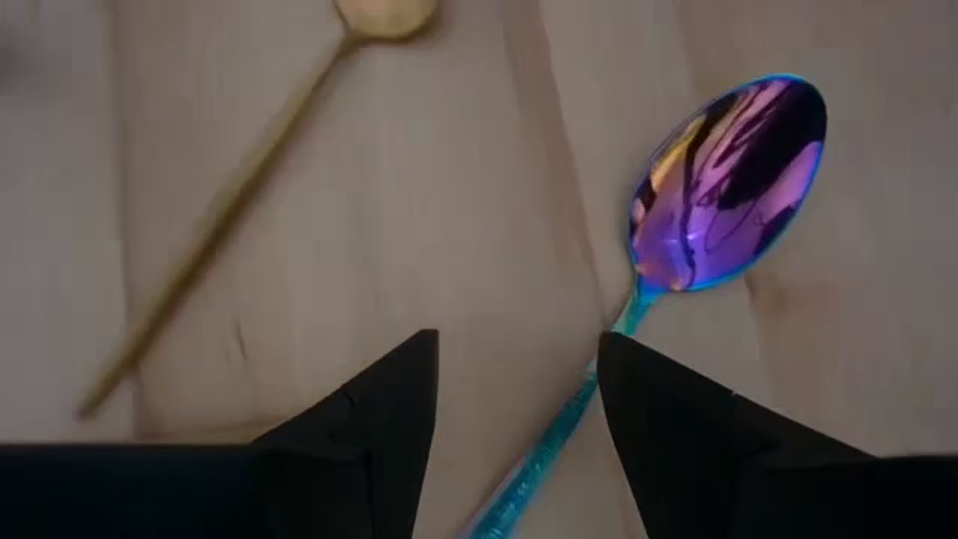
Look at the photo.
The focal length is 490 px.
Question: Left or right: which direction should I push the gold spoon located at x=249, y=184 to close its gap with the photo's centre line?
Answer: right

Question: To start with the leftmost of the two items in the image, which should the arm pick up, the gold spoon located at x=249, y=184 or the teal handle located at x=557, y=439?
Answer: the gold spoon

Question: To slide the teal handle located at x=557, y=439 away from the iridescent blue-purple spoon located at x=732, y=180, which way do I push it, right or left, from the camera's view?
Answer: left

